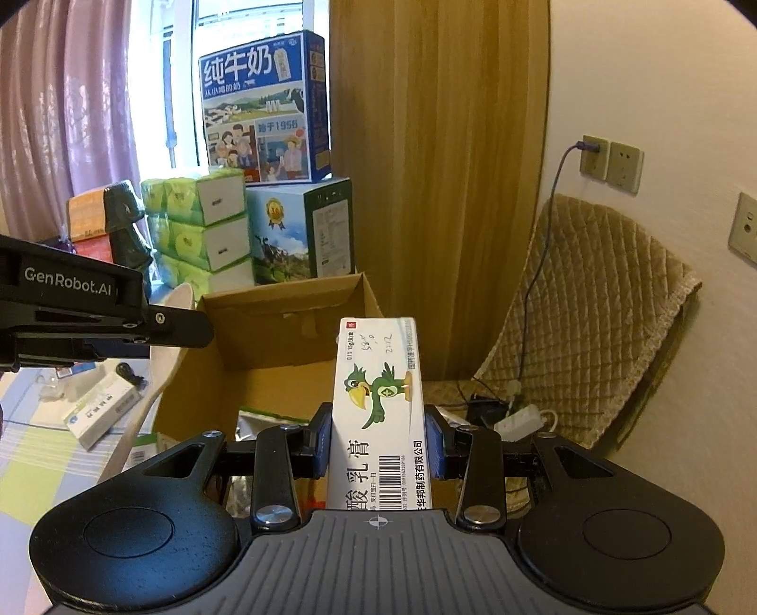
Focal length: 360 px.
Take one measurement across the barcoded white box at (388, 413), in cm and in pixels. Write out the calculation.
Physical size ~ 3.4 cm
Endpoints: (332, 414), (423, 413)
Apparent size = sqrt((423 - 332)**2 + (414 - 413)**2) = 91 px
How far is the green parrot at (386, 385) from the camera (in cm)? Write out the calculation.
Physical size ~ 2.5 cm
Endpoints: (351, 400), (410, 375)
Apparent size = sqrt((410 - 351)**2 + (400 - 375)**2) = 64 px
Distance from the camera = focal length * physical size / apparent size = 360 * 2.5 / 64 = 14.1 cm
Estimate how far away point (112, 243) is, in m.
0.543
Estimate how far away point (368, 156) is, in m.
0.667
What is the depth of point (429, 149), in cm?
67.8
